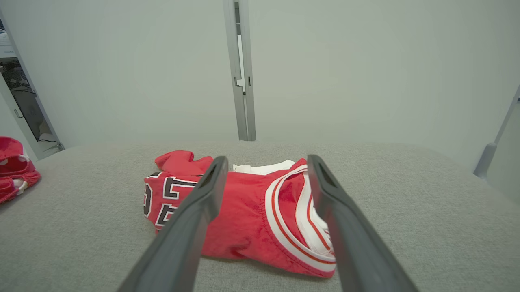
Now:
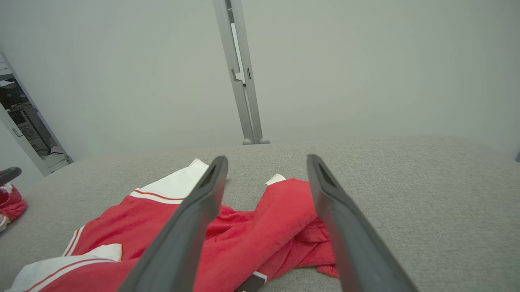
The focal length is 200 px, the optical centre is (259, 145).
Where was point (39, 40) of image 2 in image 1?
[52, 28]
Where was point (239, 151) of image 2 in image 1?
[236, 146]
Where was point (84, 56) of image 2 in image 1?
[95, 49]
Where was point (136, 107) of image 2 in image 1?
[139, 101]
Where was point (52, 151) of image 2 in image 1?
[40, 139]
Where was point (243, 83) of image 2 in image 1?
[243, 91]
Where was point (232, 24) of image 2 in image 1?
[239, 36]
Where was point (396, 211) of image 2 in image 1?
[363, 189]
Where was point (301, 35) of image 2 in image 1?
[297, 53]
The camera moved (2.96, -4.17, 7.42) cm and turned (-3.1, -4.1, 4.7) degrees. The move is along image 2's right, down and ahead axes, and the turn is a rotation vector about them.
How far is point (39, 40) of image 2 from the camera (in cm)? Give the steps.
Same point in image 1: (52, 28)
Lens distortion: too large to triangulate
Estimated depth ~ 73.0 cm
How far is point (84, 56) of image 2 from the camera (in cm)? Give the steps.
Same point in image 1: (95, 49)
Lens distortion: too large to triangulate
Estimated depth ~ 73.8 cm
